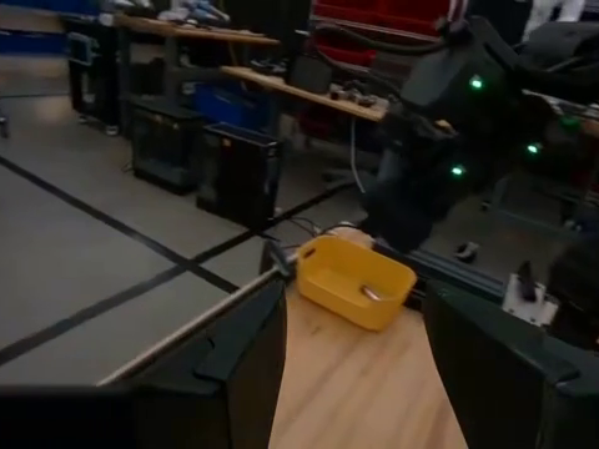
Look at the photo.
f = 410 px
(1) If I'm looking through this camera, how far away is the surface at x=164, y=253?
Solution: 7.0 feet
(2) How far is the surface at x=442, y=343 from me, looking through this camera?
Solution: 0.3 feet
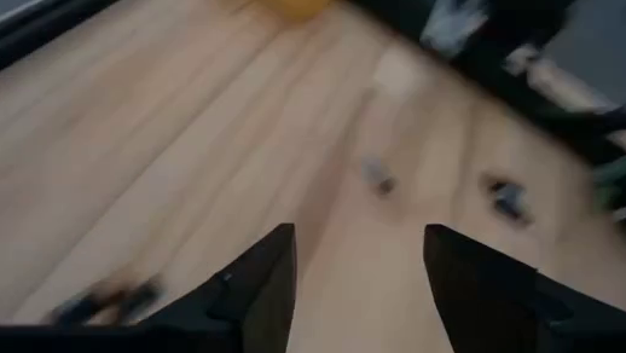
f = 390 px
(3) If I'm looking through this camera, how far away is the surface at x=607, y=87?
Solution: 7.7 feet
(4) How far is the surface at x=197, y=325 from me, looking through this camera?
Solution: 0.2 feet
